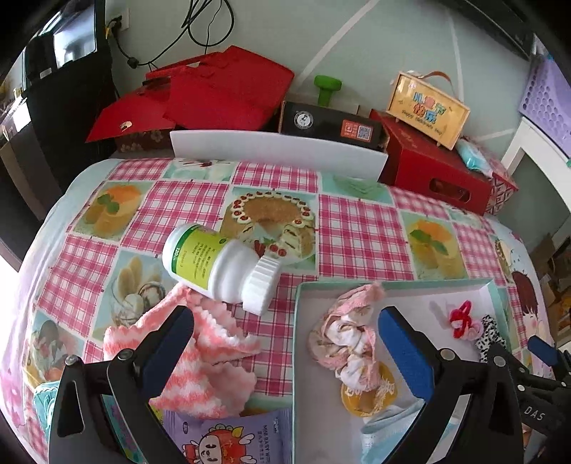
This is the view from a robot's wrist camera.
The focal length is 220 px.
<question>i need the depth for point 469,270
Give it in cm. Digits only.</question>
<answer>25.1</answer>
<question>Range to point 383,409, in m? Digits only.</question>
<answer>0.135</answer>
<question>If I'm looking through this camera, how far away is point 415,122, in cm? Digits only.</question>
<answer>42.0</answer>
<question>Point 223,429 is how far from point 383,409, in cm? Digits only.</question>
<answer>13.0</answer>
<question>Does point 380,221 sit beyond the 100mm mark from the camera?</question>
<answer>yep</answer>
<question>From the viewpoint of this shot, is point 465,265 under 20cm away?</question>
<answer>nope</answer>
